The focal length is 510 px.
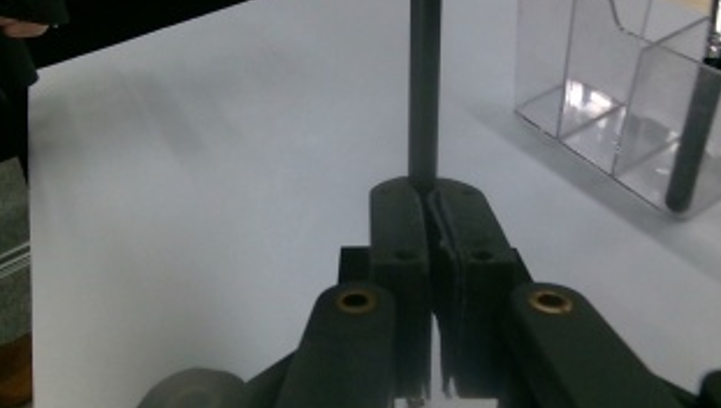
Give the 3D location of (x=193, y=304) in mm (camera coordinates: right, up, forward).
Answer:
(-85, -51, 262)

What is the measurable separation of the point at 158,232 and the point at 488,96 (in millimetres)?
231

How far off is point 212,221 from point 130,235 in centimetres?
5.0

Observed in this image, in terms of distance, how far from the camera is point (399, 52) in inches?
15.94

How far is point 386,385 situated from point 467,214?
0.122 feet

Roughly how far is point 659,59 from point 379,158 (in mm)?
162

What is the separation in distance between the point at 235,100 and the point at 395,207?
333 millimetres

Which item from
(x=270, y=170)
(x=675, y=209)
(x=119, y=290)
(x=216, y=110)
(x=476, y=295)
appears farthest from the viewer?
(x=216, y=110)

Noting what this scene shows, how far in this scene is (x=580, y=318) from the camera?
0.207 ft

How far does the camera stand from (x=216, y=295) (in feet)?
0.87

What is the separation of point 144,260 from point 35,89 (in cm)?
28.2

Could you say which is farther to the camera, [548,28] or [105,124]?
[105,124]

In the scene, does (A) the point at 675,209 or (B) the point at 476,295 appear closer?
(B) the point at 476,295

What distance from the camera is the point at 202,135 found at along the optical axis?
1.207ft

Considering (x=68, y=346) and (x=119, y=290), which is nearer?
(x=68, y=346)

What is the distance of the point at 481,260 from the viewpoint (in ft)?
0.23

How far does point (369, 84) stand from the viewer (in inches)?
14.86

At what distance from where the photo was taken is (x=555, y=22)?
25.4 cm

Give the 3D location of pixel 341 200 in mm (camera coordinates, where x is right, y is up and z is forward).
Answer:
(-11, 2, 297)

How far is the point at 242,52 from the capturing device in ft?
1.47

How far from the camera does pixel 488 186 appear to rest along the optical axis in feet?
0.94

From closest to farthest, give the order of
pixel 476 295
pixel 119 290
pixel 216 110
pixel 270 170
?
1. pixel 476 295
2. pixel 119 290
3. pixel 270 170
4. pixel 216 110

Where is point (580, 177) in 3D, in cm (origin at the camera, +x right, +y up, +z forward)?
(12.4, 1.5, 27.8)
